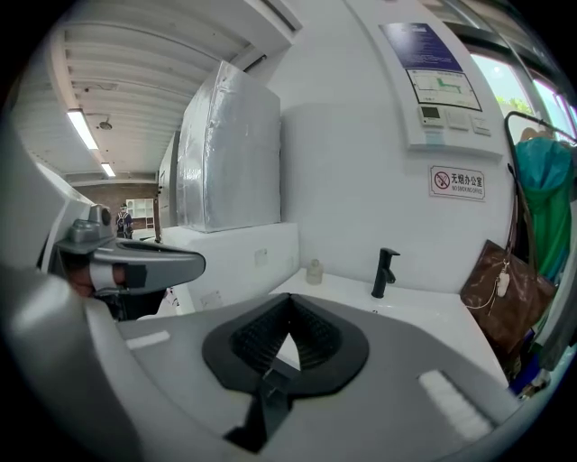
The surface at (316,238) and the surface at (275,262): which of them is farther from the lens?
surface at (316,238)
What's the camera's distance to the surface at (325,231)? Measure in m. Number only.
0.588
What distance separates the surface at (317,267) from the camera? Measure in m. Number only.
0.514
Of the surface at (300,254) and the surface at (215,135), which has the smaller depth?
surface at (215,135)
